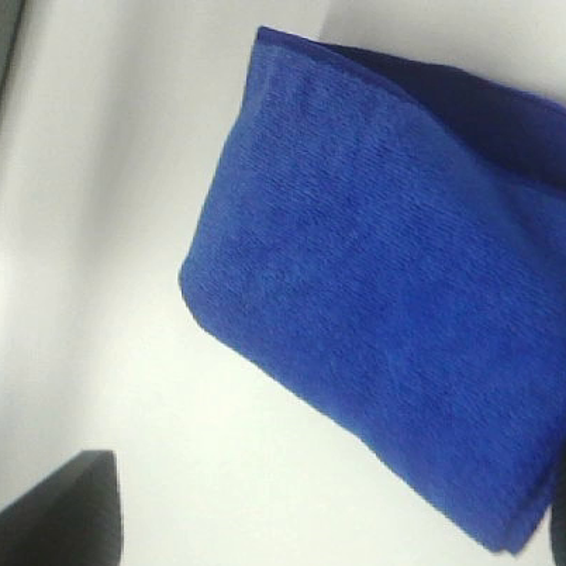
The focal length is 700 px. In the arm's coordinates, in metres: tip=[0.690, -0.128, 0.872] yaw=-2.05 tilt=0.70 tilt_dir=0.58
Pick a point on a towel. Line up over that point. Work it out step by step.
Towel: at (413, 249)
Going straight down, the gripper lands at: (518, 417)
Gap right in the image ≈ -0.033 m
Gap up in the image ≈ 0.047 m
Image right, in the arm's axes = (cos(yaw), sin(yaw)) = (cos(-2.05), sin(-2.05)) = (-0.461, -0.887)
Image up, in the arm's axes = (-sin(yaw), cos(yaw)) = (0.887, -0.461)
Move = gap right × image right + gap up × image up = -0.033 × (-0.461, -0.887) + 0.047 × (0.887, -0.461) = (0.057, 0.008) m
Goal = tip + move = (0.690, -0.128) + (0.057, 0.008) = (0.747, -0.120) m
Distance to move = √(0.057² + 0.008²) = 0.058 m
Lined up to begin with (within 0.02 m)? 0.058 ≥ 0.02, so no
